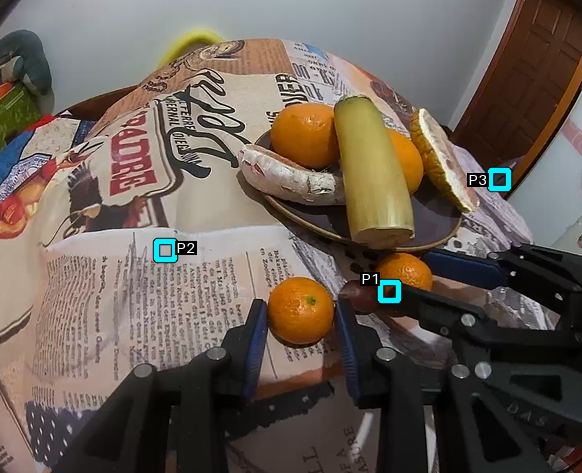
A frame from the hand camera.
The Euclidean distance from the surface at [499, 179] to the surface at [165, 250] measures 1.866 m.
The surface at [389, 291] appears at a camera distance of 0.126 m.
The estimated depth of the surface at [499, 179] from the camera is 1.220 m.
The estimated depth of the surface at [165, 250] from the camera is 0.133 m.
